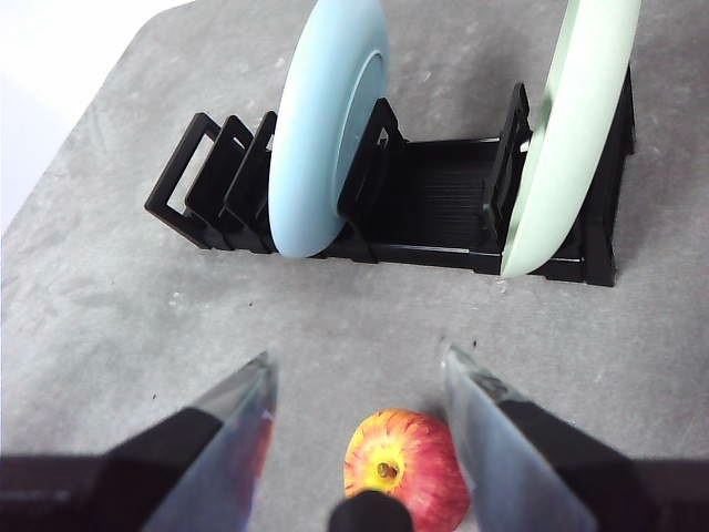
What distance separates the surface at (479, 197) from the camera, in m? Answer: roughly 0.400 m
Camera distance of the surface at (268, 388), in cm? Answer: roughly 11.6 cm
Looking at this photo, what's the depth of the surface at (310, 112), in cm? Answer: roughly 28.2 cm
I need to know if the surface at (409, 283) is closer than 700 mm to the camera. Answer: yes
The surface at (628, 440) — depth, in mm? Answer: roughly 280 mm
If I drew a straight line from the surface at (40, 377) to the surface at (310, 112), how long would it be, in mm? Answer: roughly 478 mm
